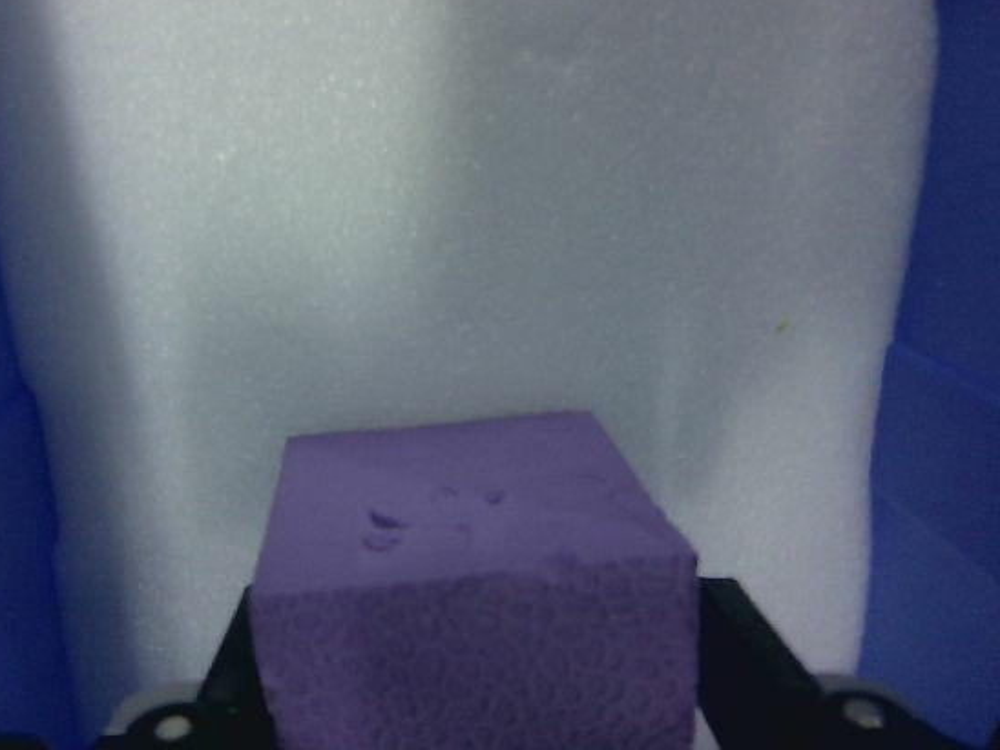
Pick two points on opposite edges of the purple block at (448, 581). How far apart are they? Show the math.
True size ≈ 6.4 cm
Opposite edges: (254, 581), (697, 581)
Apparent size = 697 - 254 = 443 px
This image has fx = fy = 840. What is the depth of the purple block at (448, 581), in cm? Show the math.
Distance from the camera = focal length · true size / apparent size = 840 · 6.4 / 443 = 12.1 cm
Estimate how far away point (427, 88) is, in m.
0.16
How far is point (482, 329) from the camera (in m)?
0.17
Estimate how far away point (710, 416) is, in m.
0.18
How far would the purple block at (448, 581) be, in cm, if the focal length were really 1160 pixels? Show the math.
Distance from the camera = focal length · true size / apparent size = 1160 · 6.4 / 443 = 16.8 cm
